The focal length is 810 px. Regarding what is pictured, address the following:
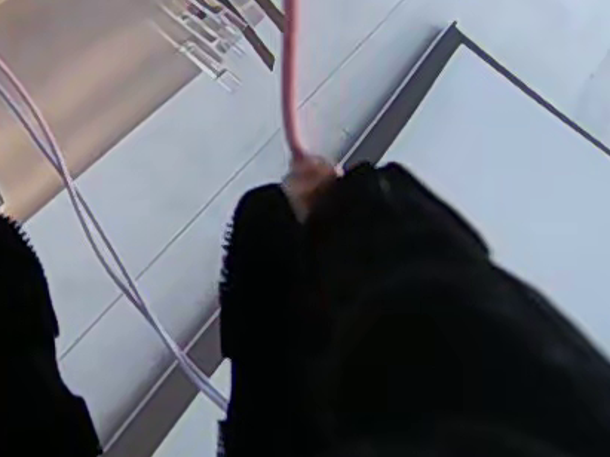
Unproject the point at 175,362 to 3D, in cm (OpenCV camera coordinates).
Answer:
(-9.5, 9.8, 60.5)

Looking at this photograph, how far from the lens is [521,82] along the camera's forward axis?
3.578ft

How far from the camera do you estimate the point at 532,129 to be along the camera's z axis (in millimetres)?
1056

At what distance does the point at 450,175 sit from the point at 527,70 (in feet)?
0.843

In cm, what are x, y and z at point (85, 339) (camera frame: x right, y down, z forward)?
(-15.3, 7.9, 56.6)

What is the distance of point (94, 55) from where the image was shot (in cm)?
66.0

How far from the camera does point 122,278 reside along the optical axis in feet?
1.957

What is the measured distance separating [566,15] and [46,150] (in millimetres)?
853

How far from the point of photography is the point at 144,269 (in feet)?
2.013

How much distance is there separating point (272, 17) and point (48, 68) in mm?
314

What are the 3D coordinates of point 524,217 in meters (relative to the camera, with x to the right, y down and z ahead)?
(0.220, -0.017, 0.981)

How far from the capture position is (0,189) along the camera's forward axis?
553 mm

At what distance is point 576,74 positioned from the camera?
1.163 m

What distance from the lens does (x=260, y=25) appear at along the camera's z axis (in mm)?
837

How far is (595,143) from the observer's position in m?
1.116
